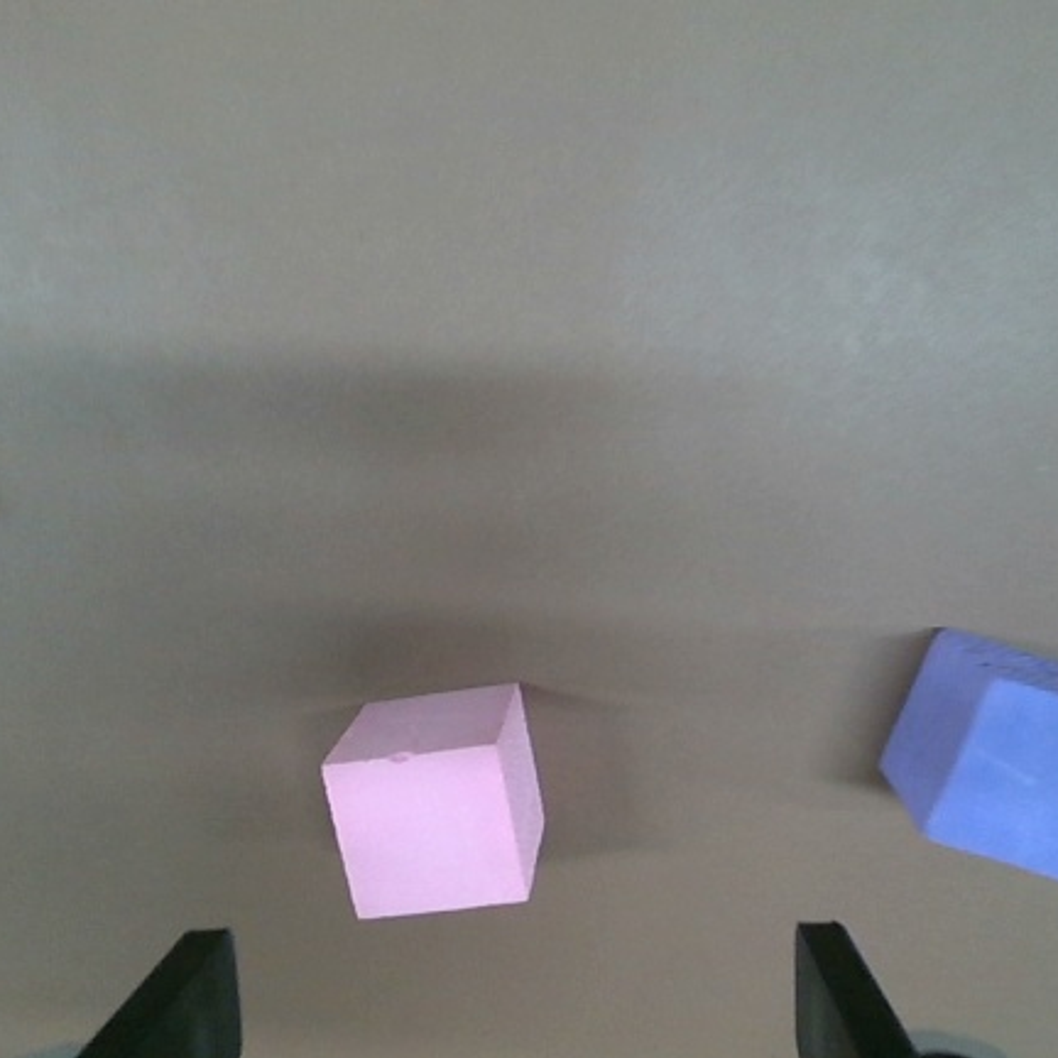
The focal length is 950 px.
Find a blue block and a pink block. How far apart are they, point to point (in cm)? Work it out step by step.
Blue block: pixel (1012, 760), depth ≈ 29.8 cm
Pink block: pixel (432, 777), depth ≈ 31.4 cm
Offset across the image ≈ 18.6 cm
Depth offset = 31.4 − 29.8 = 1.6 cm
Total distance = √(offset across the image² + depth offset²) = √(18.6² + 1.6²) = 18.7 cm
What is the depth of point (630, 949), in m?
0.39
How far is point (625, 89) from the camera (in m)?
0.31
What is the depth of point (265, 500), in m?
0.35
